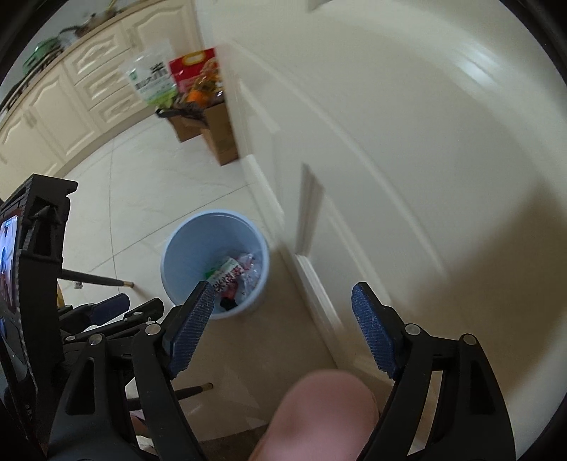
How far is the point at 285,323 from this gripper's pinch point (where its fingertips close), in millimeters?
543

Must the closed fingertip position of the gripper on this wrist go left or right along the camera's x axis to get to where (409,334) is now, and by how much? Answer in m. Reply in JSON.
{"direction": "right", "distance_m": 0.051}

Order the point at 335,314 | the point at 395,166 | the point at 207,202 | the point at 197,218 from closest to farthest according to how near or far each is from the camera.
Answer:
1. the point at 395,166
2. the point at 335,314
3. the point at 197,218
4. the point at 207,202

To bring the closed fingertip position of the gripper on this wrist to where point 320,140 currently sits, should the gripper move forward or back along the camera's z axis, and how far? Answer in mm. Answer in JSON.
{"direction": "forward", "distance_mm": 39}

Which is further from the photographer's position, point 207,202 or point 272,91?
point 207,202

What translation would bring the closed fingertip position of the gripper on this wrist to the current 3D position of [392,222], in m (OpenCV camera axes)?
(0.071, -0.041, 0.000)

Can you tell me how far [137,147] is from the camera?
97.3 centimetres

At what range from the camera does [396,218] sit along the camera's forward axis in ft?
0.40

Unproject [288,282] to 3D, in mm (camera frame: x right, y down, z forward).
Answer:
(23, 164, 668)

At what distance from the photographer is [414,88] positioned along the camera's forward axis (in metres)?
0.07

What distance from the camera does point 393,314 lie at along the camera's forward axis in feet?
0.28

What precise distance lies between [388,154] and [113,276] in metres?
0.95

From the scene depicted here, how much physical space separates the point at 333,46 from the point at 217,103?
67.8 cm

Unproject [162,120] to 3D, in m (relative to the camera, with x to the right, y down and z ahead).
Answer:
(-0.721, -0.659, 1.061)

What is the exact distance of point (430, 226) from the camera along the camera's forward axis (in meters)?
0.10

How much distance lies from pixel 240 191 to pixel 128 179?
61.3 cm

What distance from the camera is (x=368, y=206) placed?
0.489 ft

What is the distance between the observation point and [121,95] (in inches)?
33.57

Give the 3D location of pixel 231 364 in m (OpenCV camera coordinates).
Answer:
(-0.151, 0.406, 0.559)

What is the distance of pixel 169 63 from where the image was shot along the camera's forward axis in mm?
655

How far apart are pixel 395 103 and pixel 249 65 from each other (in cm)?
23.8

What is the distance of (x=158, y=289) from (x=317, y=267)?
574 millimetres

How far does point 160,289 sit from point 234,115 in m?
0.60

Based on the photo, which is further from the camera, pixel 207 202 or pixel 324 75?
pixel 207 202

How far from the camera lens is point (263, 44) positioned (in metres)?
0.16

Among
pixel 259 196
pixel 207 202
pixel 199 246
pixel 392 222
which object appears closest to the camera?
pixel 392 222

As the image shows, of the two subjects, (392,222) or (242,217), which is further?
(242,217)
